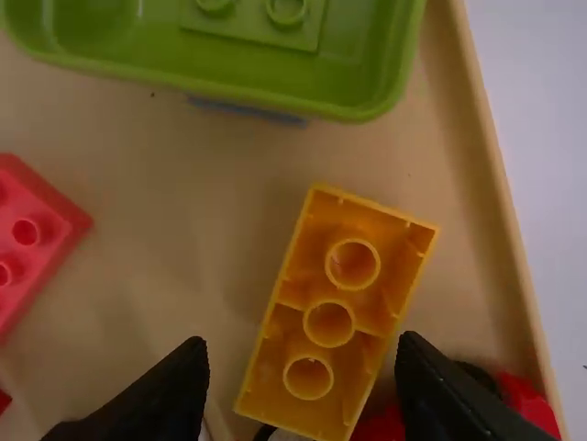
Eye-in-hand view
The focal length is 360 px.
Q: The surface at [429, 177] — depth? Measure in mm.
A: 103 mm
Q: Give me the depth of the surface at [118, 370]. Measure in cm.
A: 12.4 cm
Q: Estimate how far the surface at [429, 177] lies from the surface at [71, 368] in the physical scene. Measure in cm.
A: 13.6 cm
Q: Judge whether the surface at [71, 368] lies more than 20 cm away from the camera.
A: no
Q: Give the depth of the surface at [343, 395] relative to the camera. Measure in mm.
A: 100 mm
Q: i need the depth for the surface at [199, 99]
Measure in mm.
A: 103 mm
